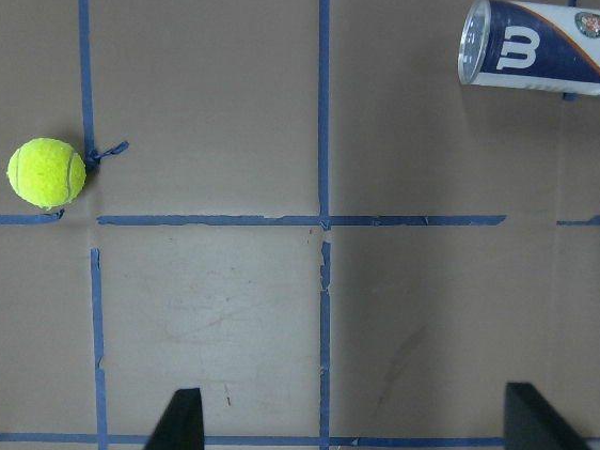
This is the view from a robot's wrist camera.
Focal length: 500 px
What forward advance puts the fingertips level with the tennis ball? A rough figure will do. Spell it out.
thirty centimetres
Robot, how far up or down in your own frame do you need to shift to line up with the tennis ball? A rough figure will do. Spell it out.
up by seven centimetres
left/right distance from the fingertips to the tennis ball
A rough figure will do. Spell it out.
left by twenty-six centimetres
